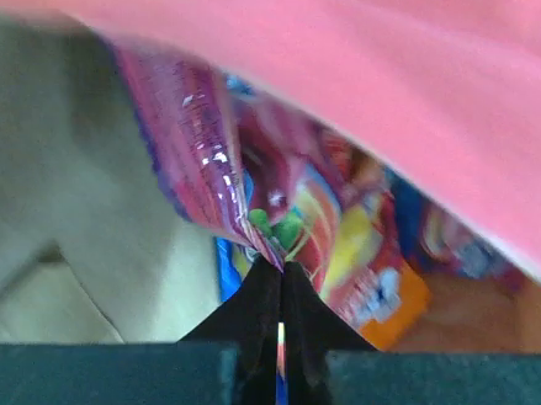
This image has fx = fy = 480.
The camera's distance to the point at column 457, row 248 is greater than its distance to the point at column 335, row 328 by 9.4 inches.
The camera's distance to the point at column 175, row 309 is greater than its distance to the point at column 68, row 76 by 1.7 inches.
The camera's distance to the point at column 386, row 289 is greater than its distance to the point at column 418, row 387 by 10.7 inches.
Along the camera's viewing axis, the point at column 16, row 90 is 4.9 inches out.
Measured point to point, the point at column 16, row 90 and the point at column 386, row 289 are 9.5 inches apart.
